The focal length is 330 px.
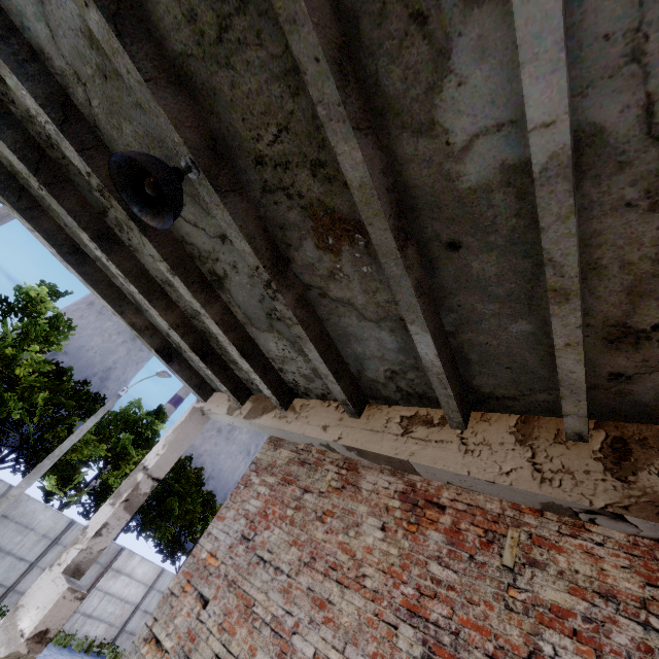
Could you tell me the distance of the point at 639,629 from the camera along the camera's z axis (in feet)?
7.96

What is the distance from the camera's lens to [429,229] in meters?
2.41

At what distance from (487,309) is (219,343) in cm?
370

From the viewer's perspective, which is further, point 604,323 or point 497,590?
point 497,590

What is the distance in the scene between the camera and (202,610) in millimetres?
3973

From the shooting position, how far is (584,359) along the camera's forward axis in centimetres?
237

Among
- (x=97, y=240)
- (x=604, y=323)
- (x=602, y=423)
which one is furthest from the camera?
(x=97, y=240)

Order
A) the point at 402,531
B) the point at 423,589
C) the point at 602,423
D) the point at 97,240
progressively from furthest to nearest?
the point at 97,240 > the point at 402,531 > the point at 423,589 > the point at 602,423

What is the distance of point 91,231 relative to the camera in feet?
12.7

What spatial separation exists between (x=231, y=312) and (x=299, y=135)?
7.91 feet

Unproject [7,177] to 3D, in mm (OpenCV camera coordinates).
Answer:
(-3994, -1885, 4090)

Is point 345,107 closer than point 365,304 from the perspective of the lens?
Yes

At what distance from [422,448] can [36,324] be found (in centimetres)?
2036

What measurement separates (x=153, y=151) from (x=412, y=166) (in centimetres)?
234

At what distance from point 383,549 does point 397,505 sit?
0.49 meters

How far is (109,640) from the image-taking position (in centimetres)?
1623

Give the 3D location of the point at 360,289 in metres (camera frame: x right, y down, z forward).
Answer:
(0.29, -0.37, 3.08)

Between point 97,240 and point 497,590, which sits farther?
point 97,240

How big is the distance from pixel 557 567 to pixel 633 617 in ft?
1.65

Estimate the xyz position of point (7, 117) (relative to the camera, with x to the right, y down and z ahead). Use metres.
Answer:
(-3.27, -2.15, 3.34)

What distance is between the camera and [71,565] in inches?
177

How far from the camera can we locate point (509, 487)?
2.85 metres

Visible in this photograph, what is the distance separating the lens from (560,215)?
1.77 metres
